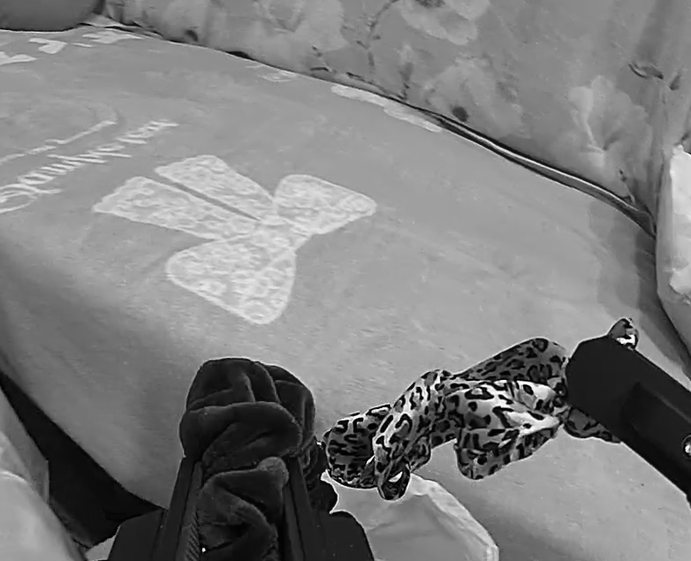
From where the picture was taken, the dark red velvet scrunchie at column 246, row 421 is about 4 in away.
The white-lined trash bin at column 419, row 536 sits 15 in from the camera.
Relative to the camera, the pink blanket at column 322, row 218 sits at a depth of 22 in.
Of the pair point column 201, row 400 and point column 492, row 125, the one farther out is point column 492, row 125.
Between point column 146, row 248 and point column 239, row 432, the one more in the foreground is point column 239, row 432.
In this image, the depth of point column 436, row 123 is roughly 37 in.
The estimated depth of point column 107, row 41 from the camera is 36 in.
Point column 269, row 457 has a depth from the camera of 4 in.
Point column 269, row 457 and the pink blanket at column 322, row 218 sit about 19 in from each other.
